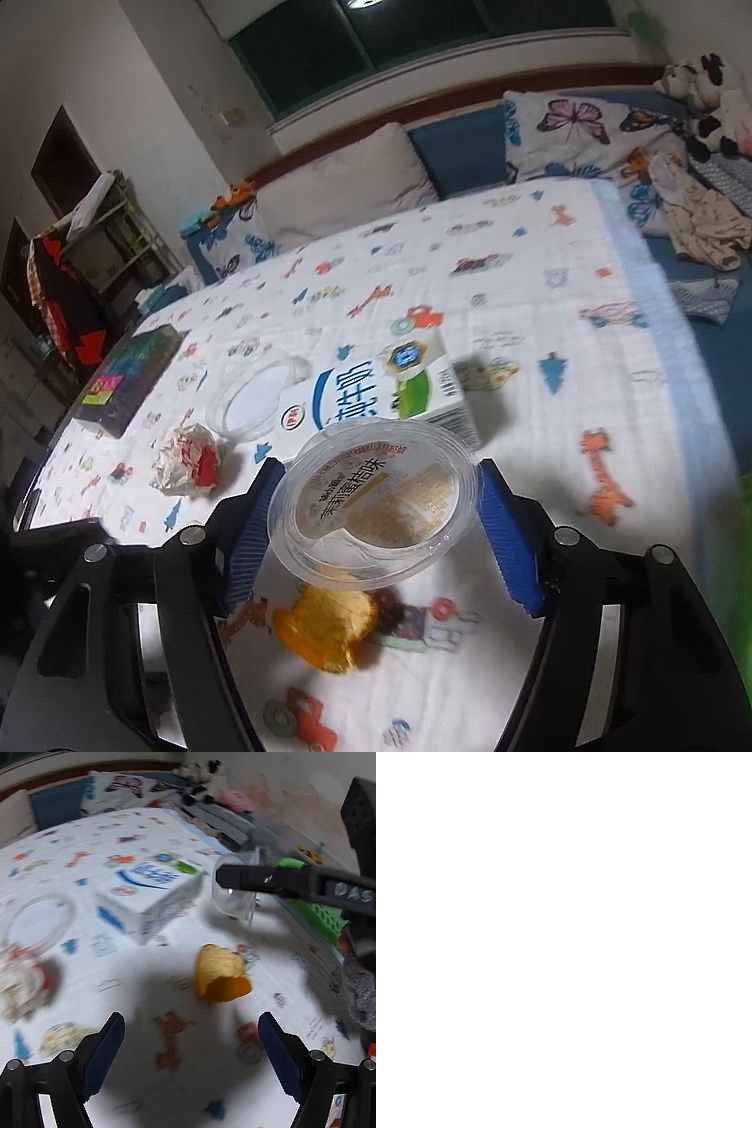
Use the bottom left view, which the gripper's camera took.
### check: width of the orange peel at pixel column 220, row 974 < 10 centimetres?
Yes

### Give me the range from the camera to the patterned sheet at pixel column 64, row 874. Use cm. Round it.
Around 23 centimetres

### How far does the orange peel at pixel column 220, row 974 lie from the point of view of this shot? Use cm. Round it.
Around 16 centimetres

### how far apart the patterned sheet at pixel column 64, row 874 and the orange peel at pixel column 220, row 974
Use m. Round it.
Around 0.25 metres

